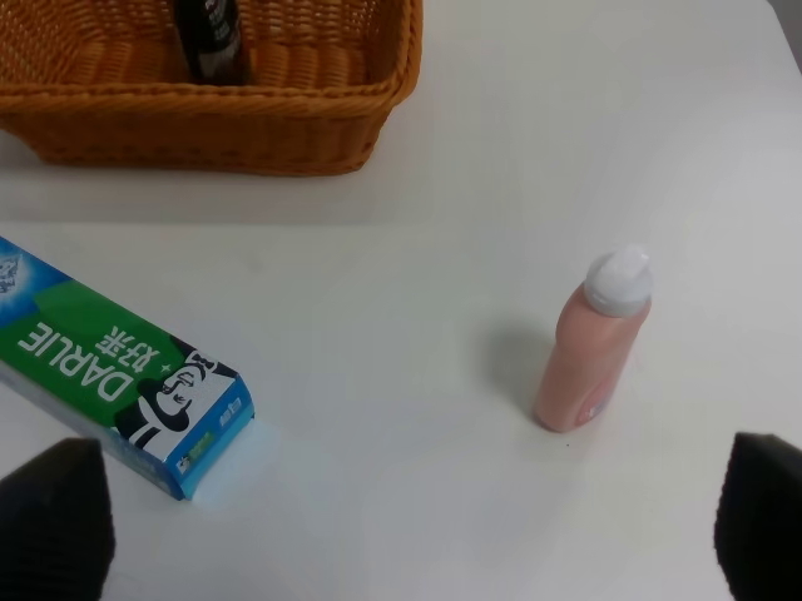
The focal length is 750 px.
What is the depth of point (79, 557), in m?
0.11
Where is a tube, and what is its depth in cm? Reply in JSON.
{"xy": [208, 31], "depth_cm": 47.6}
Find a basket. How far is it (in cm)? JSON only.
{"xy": [201, 130], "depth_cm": 45.9}
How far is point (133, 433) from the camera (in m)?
0.35
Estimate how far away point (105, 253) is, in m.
0.47
